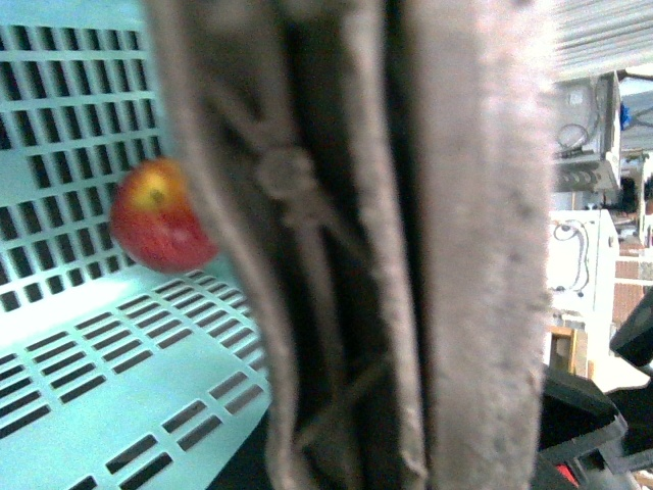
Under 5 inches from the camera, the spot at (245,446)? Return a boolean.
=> true
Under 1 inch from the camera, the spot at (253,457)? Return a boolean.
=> false
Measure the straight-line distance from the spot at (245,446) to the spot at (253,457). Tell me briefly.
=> Somewhere around 0.1 inches.
